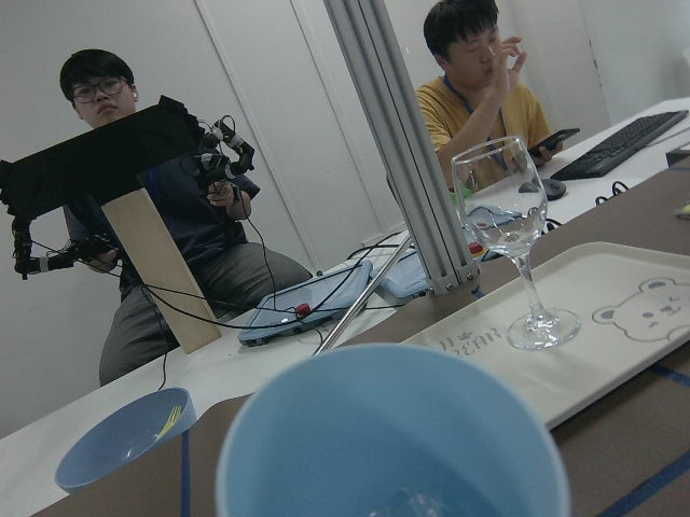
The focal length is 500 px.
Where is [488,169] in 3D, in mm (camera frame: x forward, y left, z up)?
(442, -126, 81)

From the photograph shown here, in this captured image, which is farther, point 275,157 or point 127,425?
point 275,157

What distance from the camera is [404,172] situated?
2.056ft

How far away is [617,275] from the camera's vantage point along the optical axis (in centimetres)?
54.3

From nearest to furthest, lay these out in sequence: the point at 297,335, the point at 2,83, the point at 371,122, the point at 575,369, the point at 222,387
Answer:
the point at 575,369 → the point at 371,122 → the point at 222,387 → the point at 297,335 → the point at 2,83

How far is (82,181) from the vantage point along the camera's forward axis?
3.533 ft

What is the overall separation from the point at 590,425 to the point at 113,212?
3.423ft

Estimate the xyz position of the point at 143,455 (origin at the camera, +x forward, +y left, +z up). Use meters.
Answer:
(0.601, 0.242, -0.233)

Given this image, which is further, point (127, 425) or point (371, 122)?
point (127, 425)

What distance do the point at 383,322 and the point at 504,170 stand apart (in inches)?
11.47

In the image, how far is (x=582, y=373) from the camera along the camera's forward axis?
0.423 meters

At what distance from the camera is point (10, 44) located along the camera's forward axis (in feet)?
6.705

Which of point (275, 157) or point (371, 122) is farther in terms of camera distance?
point (275, 157)

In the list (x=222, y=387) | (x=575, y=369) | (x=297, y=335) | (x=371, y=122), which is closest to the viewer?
(x=575, y=369)

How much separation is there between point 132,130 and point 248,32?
144.8cm

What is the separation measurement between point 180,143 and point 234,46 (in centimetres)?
139.4

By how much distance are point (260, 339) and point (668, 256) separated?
0.763 meters

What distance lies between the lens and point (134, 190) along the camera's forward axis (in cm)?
111.8

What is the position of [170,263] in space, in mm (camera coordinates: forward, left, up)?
(1172, 408, -5)

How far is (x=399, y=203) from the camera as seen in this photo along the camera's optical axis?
2.118 feet

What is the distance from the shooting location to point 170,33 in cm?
220.5

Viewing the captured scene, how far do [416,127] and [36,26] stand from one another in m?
2.142

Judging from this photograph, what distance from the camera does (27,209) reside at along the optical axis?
3.479 feet
